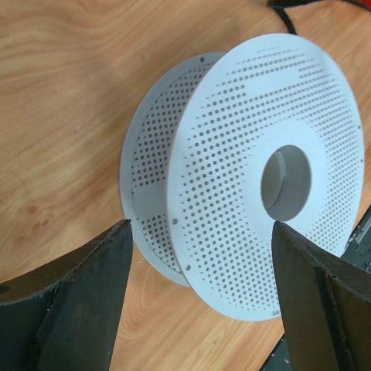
So how far away from us is the spool near [219, 193] in this picture in cm? No need to be exact.
Estimated at 20 centimeters.
How far from the camera would you say the surface at [101, 87] is in cm? No need to be exact.
I'd say 22 centimeters.
What's the camera depth reading for the surface at [72, 348] in cm? No need to be exact.
8 centimeters or so.
How far is the spool near [219, 193] to the surface at [106, 263] in cm? No need to be exact.
About 10 centimeters apart.
